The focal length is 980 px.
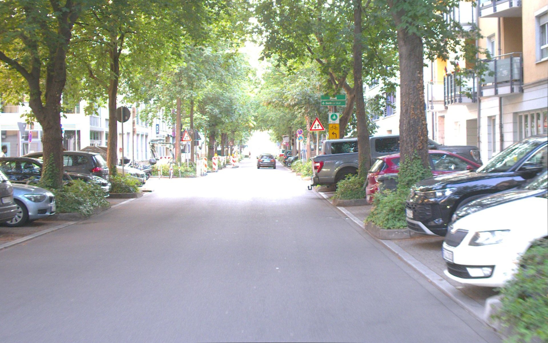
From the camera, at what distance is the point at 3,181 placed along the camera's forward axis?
63.8 ft

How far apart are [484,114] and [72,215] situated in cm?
2161

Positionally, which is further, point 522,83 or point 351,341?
point 522,83

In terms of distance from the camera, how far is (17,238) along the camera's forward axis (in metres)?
18.7

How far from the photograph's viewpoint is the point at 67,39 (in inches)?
959

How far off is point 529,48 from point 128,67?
1447 centimetres

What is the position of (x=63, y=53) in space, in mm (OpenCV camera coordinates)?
(-5578, -3046, 26150)

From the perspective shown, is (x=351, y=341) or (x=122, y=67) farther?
(x=122, y=67)

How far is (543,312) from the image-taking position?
299 inches

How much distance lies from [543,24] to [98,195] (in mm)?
15182

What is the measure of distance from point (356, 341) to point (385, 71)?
79.2ft

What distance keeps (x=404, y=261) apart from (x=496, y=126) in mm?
25174

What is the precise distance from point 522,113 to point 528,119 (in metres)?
0.30

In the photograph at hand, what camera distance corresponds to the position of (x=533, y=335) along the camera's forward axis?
7248mm

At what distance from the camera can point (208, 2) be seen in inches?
957

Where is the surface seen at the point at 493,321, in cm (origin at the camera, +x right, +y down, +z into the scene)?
(199, 136, 879)

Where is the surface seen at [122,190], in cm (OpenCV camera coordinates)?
(-535, 79, 3493)

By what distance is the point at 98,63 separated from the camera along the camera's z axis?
117 feet

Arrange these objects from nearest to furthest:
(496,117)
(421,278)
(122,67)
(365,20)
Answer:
(421,278) < (365,20) < (122,67) < (496,117)

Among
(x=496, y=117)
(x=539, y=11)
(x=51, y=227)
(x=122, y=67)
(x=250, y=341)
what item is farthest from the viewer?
(x=496, y=117)

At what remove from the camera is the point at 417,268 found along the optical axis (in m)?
13.3

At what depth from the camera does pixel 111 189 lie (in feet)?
94.1

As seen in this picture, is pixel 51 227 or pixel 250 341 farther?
pixel 51 227
